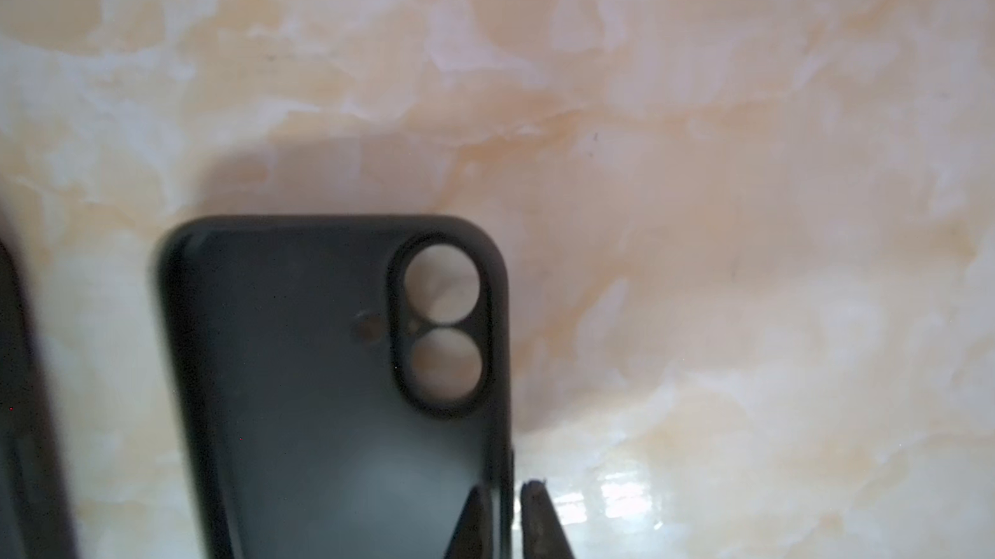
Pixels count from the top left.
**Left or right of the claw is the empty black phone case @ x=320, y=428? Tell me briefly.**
Confirmed: left.

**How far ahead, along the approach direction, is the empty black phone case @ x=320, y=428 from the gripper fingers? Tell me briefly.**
About 1.6 centimeters along the axis.

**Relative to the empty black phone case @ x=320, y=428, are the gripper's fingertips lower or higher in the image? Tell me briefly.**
In the image, the gripper's fingertips appear lower than the empty black phone case @ x=320, y=428.

